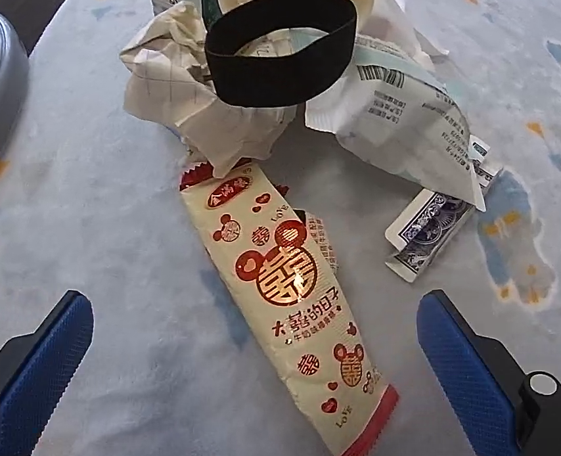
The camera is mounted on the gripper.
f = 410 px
- I'm trying to figure out if point (x=220, y=279) or point (x=119, y=108) is closer to the camera. Which?
= point (x=220, y=279)
- If I'm looking through this camera, how far away is point (x=163, y=321)? Measure in millimeters. Leave out the unit.
= 155
- How far away does point (x=462, y=346) sit from the point where this was shot? Measure in millimeters. Leave out the unit.
= 88
- Say how far point (x=481, y=130) is from point (x=479, y=75). Measure in millimeters. Leave out the unit.
= 62
